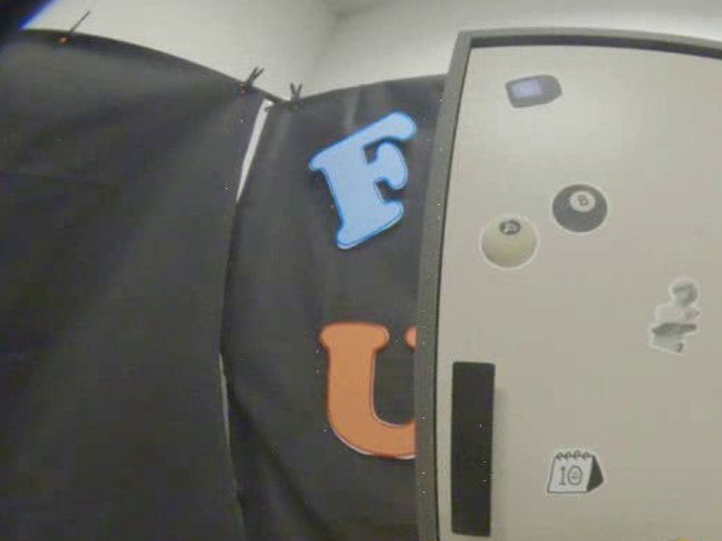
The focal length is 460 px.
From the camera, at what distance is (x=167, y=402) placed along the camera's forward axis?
0.936 metres

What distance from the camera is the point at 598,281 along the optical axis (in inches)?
12.08

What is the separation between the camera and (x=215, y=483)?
0.932 meters

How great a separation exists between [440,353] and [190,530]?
0.913 m

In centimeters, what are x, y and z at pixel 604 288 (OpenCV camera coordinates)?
(17.7, 1.1, 30.4)

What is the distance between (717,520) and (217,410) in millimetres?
1003

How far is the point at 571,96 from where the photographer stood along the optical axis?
13.95 inches

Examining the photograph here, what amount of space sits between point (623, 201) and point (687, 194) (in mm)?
54

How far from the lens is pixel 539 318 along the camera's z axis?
32.1cm

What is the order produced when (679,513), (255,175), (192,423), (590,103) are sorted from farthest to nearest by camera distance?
(255,175), (192,423), (590,103), (679,513)

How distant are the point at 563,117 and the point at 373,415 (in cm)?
72.9

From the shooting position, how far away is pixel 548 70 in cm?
37.2

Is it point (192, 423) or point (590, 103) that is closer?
point (590, 103)

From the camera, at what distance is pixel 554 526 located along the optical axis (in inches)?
11.00

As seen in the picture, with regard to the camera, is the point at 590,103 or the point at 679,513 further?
the point at 590,103

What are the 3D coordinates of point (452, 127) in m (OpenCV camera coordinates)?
(0.069, -0.148, 0.390)

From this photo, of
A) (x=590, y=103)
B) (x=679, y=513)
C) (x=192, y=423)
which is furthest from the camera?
(x=192, y=423)

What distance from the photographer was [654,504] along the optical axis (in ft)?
0.810

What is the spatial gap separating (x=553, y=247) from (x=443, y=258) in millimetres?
87

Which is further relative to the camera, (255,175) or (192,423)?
(255,175)

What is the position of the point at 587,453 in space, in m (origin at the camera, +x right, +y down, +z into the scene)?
(0.162, 0.154, 0.282)

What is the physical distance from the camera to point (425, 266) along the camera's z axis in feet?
1.197

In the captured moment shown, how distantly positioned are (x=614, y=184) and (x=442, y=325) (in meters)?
0.188
